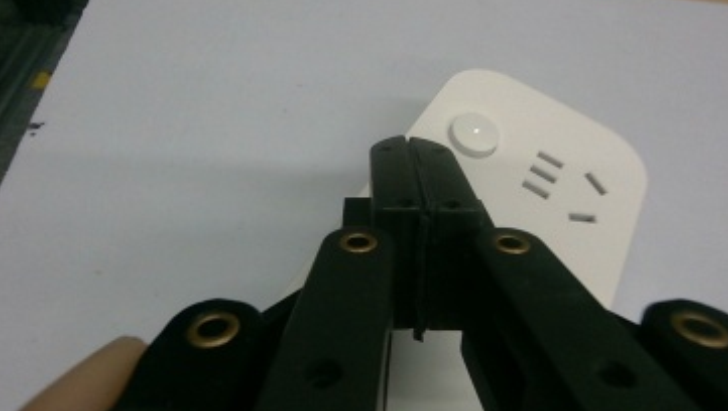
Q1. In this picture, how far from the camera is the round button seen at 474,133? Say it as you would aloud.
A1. one hundred thirty millimetres

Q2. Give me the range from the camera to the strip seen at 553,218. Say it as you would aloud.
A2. one hundred twenty-one millimetres

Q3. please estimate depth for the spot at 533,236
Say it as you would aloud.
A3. seventy-six millimetres

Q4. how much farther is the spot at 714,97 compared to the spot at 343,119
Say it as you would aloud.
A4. thirty-five millimetres

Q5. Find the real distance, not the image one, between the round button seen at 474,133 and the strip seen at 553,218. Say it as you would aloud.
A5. thirty-three millimetres

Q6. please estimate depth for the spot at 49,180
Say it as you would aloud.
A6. one hundred thirty-nine millimetres

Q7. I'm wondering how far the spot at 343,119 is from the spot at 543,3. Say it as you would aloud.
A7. one hundred thirty-nine millimetres

